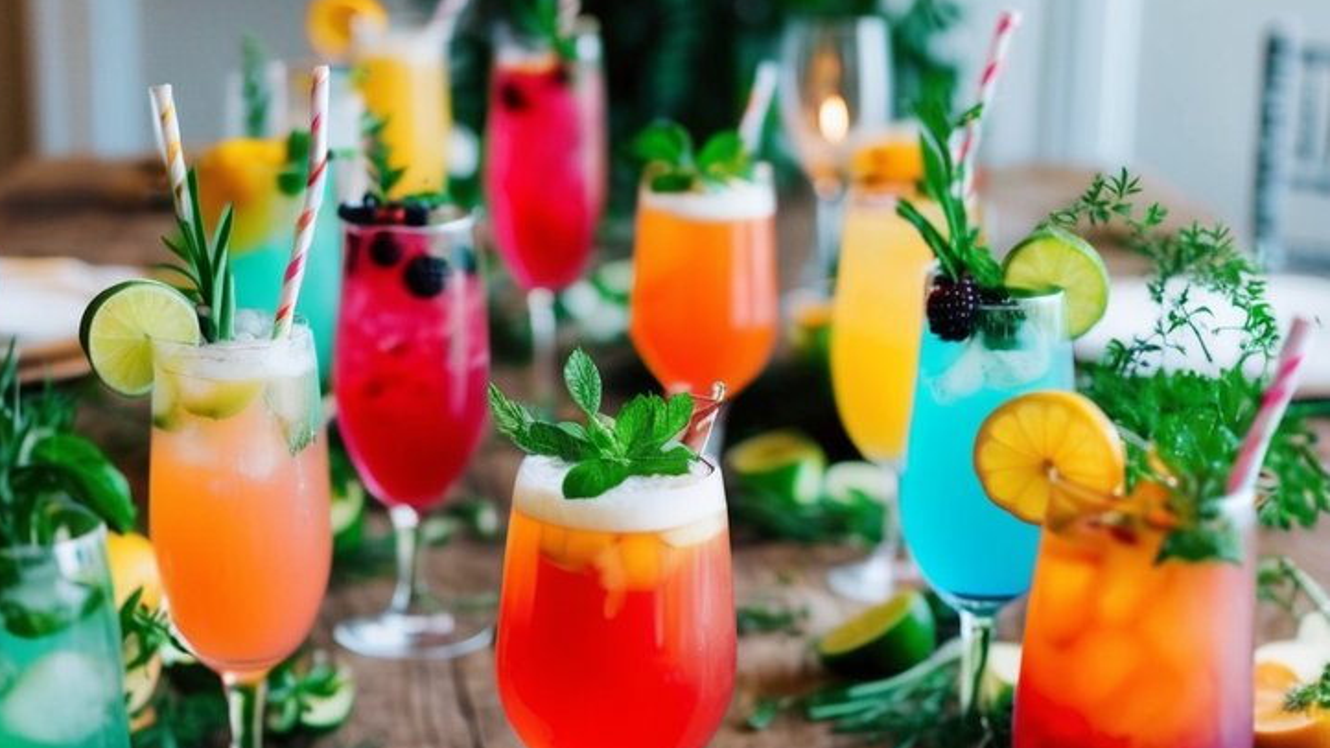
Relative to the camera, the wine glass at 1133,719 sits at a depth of forty-three inches.
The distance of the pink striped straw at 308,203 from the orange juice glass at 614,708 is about ten inches.
